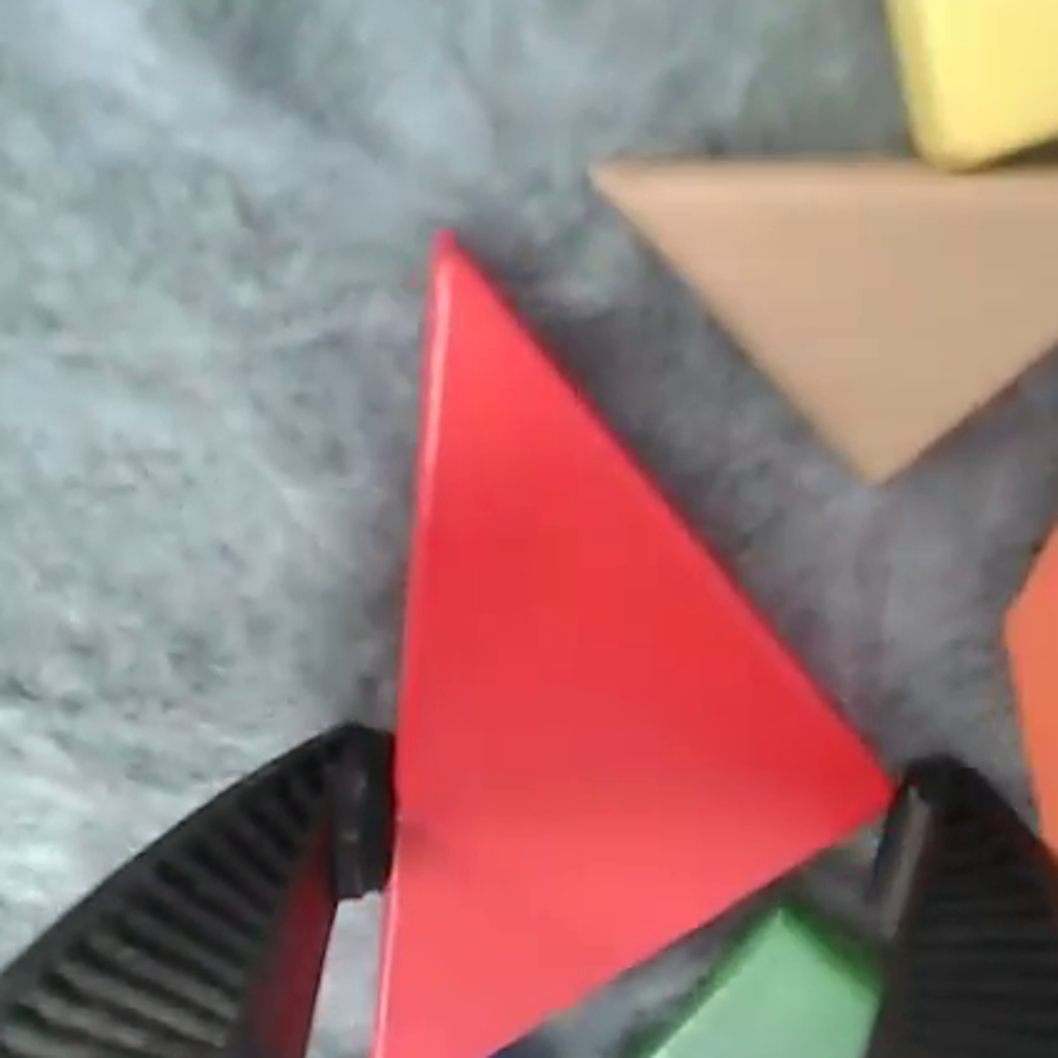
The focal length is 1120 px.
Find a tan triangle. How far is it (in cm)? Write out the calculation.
Location: (909, 278)
Opposite edges: (925, 163), (925, 448)
Apparent span = 448 - 163 = 285 px
Physical span ≈ 2.2 cm
Depth = focal length × physical span / apparent span = 1120 × 2.2 / 285 = 8.6 cm
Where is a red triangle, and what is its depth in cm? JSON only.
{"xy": [584, 721], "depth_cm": 10.8}
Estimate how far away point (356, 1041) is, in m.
0.136
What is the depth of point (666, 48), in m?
0.086
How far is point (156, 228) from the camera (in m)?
0.095
